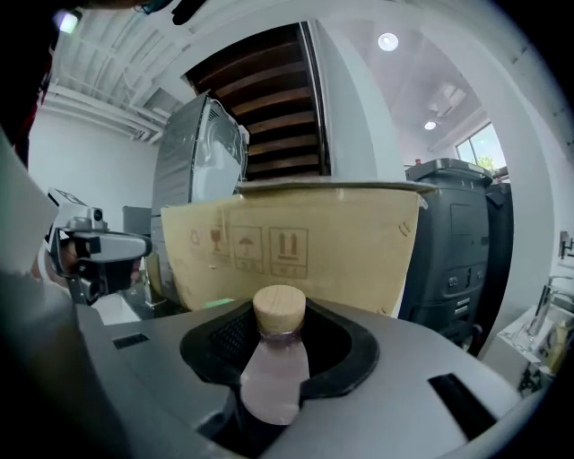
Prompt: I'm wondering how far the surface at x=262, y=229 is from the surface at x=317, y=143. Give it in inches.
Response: 69.3 in.

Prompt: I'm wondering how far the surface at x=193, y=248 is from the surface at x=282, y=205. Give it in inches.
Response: 8.3 in.

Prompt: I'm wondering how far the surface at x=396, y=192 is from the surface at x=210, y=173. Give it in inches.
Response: 32.8 in.

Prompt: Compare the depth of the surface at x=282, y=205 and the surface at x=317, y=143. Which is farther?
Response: The surface at x=317, y=143.

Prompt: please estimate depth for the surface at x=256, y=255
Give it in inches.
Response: 7.4 in.

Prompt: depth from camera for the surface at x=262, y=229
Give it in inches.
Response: 7.0 in.

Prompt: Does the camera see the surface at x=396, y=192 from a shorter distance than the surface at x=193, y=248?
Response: Yes.

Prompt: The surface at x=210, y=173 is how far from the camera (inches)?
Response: 26.8 in.

